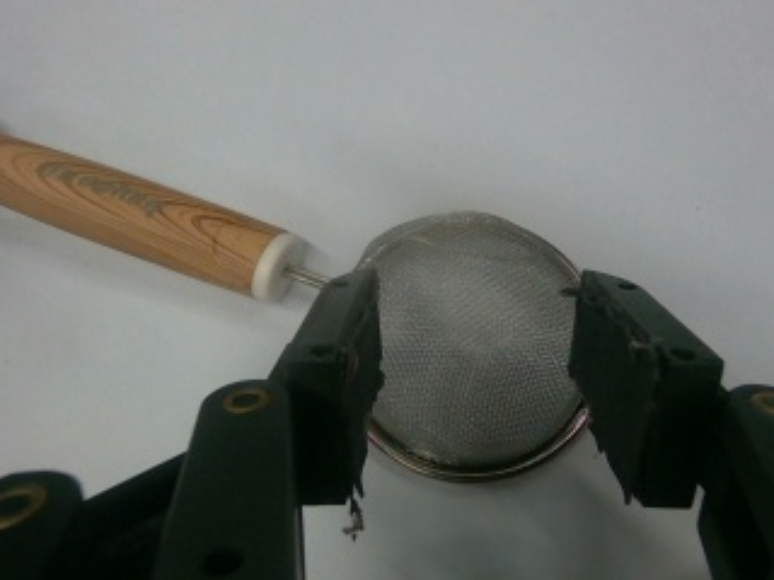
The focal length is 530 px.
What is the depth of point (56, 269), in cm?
15.4
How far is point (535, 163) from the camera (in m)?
0.16
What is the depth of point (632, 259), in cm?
14.2
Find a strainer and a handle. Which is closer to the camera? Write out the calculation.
Strainer: at (477, 414), depth ≈ 11.3 cm
Handle: at (102, 204), depth ≈ 13.6 cm
Compare the depths: 11.3 < 13.6
Closer to the camera: strainer
